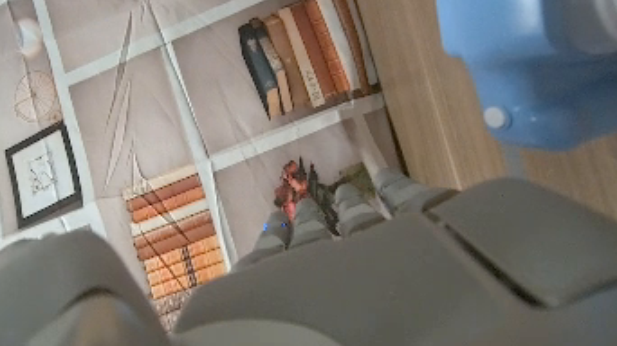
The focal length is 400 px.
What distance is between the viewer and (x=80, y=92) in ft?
1.630

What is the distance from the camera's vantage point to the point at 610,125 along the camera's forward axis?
0.138 metres

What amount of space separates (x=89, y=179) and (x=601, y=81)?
1.689ft

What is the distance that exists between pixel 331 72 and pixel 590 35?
38.6 cm

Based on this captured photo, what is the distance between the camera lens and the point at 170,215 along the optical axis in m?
0.479

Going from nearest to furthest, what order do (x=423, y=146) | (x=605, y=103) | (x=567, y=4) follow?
1. (x=567, y=4)
2. (x=605, y=103)
3. (x=423, y=146)

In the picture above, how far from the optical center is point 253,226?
47.3 centimetres

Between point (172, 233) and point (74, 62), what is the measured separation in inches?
10.14

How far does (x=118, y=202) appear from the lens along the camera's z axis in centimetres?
48.3

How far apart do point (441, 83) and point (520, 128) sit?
19.4cm

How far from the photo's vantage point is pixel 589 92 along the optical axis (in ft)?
0.442

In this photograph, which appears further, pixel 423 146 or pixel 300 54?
pixel 300 54

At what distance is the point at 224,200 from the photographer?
0.478m

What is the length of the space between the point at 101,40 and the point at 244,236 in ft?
1.022

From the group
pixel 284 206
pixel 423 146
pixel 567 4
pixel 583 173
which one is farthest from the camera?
pixel 284 206

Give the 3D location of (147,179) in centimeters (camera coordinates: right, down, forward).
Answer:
(-20.6, 0.7, 48.4)

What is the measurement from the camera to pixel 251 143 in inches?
19.00

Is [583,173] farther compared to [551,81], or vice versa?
[583,173]

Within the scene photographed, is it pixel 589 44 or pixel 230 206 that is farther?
pixel 230 206

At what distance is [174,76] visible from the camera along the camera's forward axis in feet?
1.620

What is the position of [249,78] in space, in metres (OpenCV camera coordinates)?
(-0.076, -0.109, 0.491)

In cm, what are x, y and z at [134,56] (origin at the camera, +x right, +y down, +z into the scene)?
(-23.3, -14.2, 49.8)

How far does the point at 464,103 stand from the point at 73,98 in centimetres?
47.2
